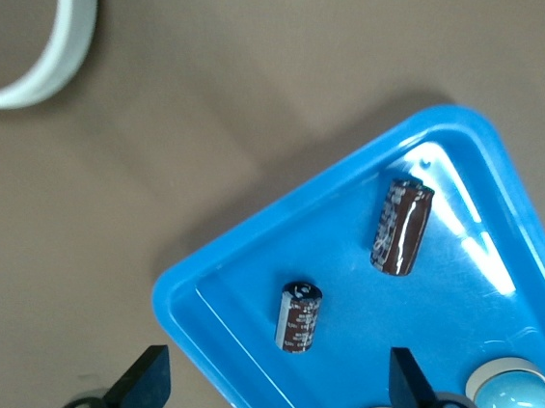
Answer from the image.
Which way and how far, horizontally and vertically, to line the fingers up with the electrolytic capacitor at pixel (301, 301)? I need it in millimetres. Use signs: + is left and up. -9, +0
Do we move right or left to line up with the blue tray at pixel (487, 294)? right
